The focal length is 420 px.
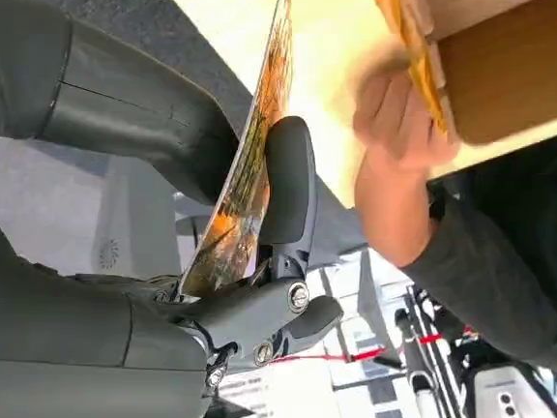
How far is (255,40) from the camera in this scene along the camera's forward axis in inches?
11.44

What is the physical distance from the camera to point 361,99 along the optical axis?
39.9 centimetres

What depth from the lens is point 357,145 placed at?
0.474m

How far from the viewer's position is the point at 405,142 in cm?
39.2
